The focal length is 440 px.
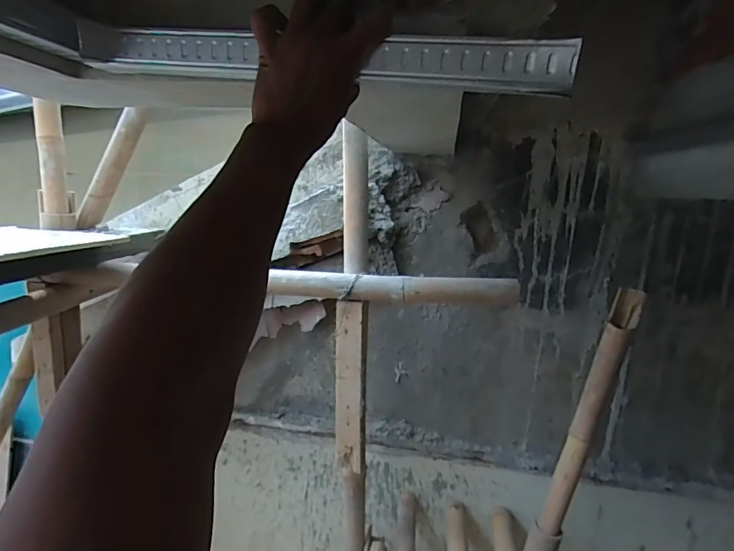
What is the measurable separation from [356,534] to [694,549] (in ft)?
3.248

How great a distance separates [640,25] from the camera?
112.1cm

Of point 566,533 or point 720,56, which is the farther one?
point 566,533

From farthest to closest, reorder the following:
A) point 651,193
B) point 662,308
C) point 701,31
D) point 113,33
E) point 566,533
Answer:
point 566,533
point 662,308
point 651,193
point 701,31
point 113,33

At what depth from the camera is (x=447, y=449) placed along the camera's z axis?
132.9 centimetres

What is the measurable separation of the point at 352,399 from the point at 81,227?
89.5 cm

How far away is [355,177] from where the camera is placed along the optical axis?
1031 millimetres

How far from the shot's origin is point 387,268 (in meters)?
1.249

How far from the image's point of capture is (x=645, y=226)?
1.149 m

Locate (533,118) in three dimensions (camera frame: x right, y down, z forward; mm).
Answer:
(430, -405, 1124)

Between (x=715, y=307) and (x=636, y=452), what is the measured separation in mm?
453

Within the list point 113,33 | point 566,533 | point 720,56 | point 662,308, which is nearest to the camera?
point 113,33

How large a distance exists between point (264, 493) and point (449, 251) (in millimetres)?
1045

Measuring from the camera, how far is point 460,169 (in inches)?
46.74

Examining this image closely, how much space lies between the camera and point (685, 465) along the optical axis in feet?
4.001

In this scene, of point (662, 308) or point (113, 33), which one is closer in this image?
point (113, 33)

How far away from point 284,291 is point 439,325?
19.57 inches

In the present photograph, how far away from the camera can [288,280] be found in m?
1.022

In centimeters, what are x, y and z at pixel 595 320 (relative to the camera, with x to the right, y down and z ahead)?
(62.5, 12.4, 119.4)

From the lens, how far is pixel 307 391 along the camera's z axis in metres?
1.403

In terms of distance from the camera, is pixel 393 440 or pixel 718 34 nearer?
pixel 718 34

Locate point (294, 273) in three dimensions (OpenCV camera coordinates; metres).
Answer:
(-0.171, -0.005, 1.038)

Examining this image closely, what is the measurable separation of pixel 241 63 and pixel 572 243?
1.045 meters
